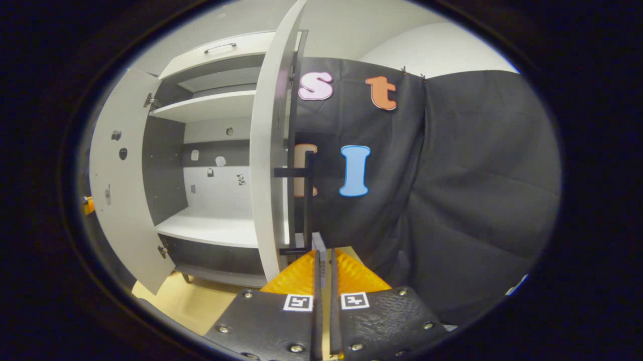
depth excess of pixel (372, 113) over pixel (222, 120) - 248 millimetres
pixel (210, 97) depth - 266 millimetres
3D distance between pixel (431, 180) and pixel (372, 213) - 359 millimetres
Euclidean pixel (222, 120)–pixel (210, 97) - 226 millimetres
camera-to-pixel (431, 180) distance - 670 millimetres
